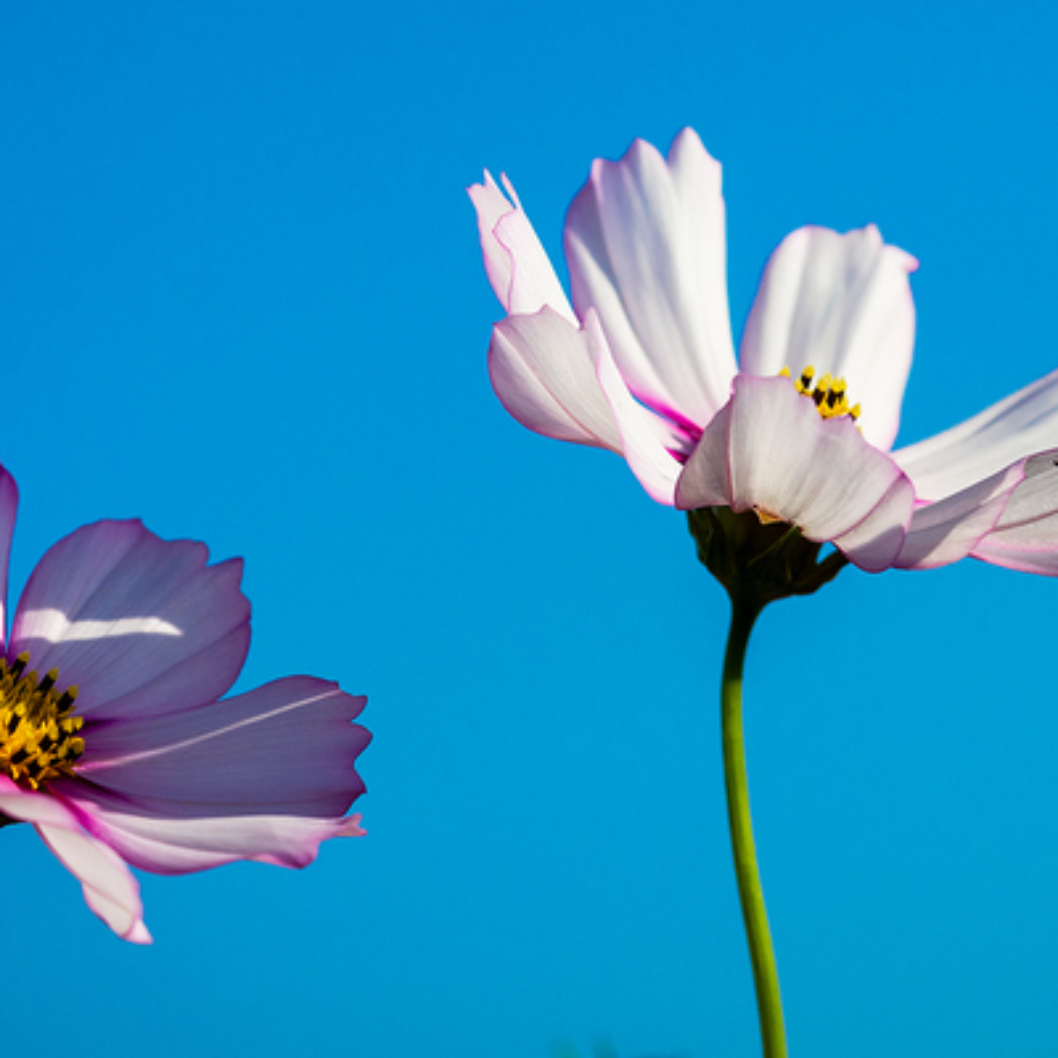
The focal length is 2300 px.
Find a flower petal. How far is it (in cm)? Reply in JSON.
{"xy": [657, 273], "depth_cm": 22.3}
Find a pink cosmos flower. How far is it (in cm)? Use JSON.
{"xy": [72, 625], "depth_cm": 21.2}
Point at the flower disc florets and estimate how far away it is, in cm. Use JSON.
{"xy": [6, 715], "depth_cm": 19.7}
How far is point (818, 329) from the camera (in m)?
0.235
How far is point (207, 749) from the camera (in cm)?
19.9
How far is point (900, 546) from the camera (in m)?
0.174
